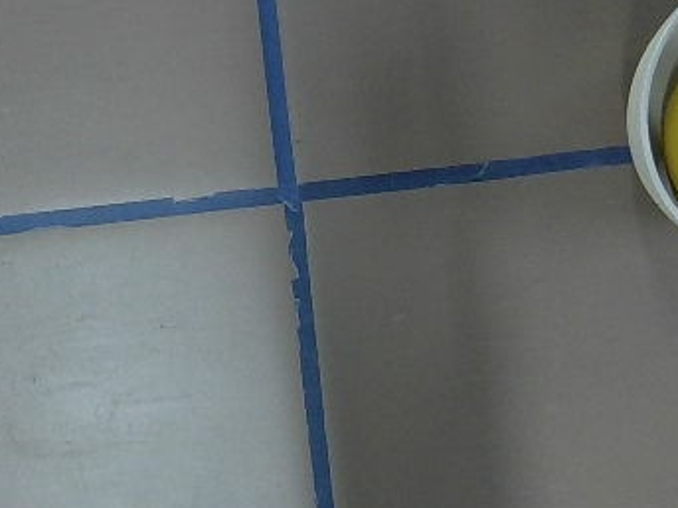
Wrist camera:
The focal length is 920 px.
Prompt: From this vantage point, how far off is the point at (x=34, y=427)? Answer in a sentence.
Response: Looking through the camera, the point at (x=34, y=427) is about 49.7 cm away.

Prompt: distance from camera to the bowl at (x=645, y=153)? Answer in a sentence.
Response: By my estimate, the bowl at (x=645, y=153) is 45.4 cm from the camera.

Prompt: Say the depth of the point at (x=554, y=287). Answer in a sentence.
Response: The camera is separated from the point at (x=554, y=287) by 51.5 cm.

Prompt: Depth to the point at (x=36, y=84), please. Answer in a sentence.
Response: Along the camera's viewing axis, the point at (x=36, y=84) is 47.7 cm out.

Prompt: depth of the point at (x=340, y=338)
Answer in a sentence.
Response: Seen from the camera, the point at (x=340, y=338) lies at a depth of 50.7 cm.

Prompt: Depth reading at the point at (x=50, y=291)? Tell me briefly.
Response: The point at (x=50, y=291) is at a depth of 48.9 cm.

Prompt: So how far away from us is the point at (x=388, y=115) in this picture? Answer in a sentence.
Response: The point at (x=388, y=115) lies at roughly 49.6 cm from the camera.

